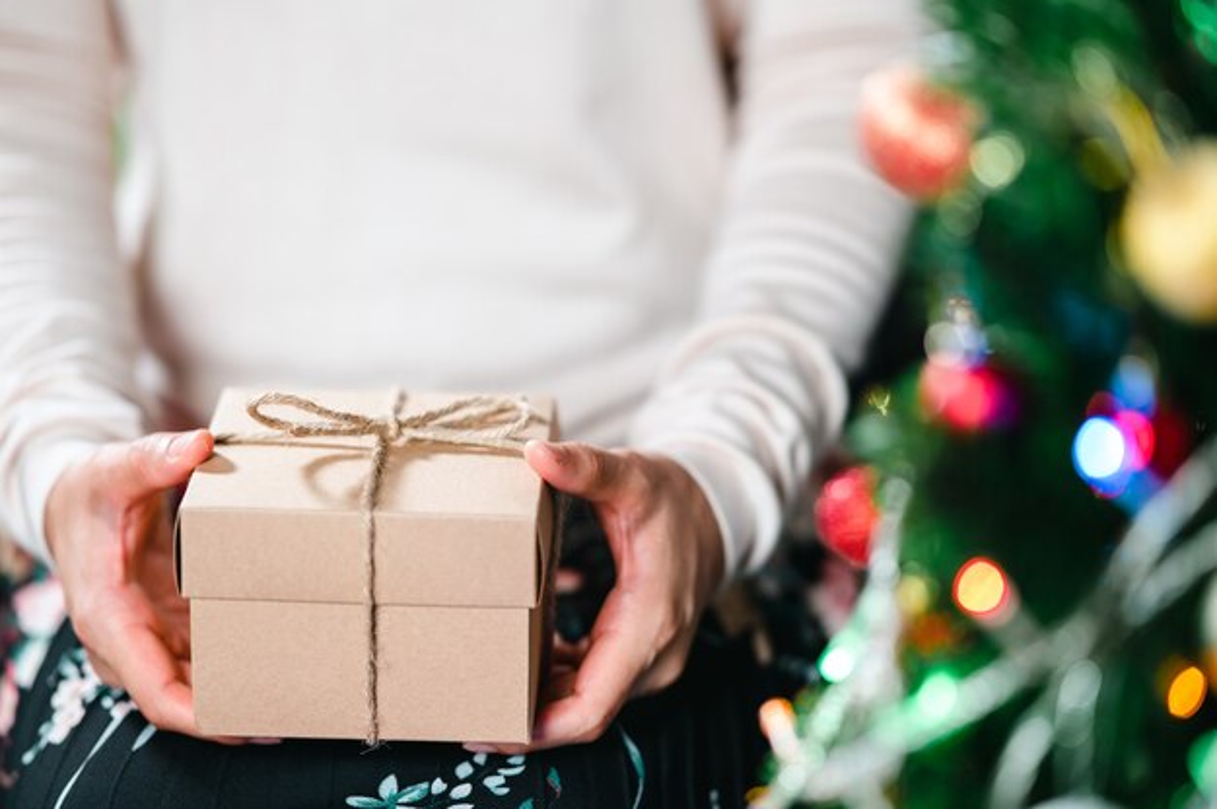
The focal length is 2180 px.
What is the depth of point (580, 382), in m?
1.212
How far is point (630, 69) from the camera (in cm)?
122.5
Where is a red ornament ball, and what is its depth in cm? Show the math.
Position in the image: (916, 131)
Opposite edges: (881, 70), (949, 189)
Span in the image = sqrt((949 - 881)^2 + (189 - 70)^2) = 137 px
True span: about 5.3 cm
Distance from the camera = focal length * true span / span in the image = 2180 * 5.3 / 137 = 84.3 cm
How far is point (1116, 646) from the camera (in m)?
0.803
